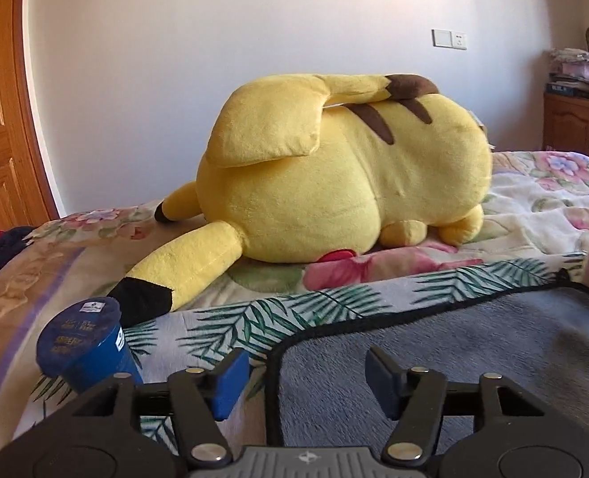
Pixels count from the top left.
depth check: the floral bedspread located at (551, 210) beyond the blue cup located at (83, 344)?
Yep.
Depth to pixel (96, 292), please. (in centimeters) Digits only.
35.5
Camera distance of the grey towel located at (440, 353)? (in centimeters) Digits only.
19.6
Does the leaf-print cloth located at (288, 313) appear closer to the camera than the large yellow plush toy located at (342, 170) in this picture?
Yep.
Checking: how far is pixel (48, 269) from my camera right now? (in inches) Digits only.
15.5
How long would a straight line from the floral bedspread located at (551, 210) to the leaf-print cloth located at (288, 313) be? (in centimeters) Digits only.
49.0
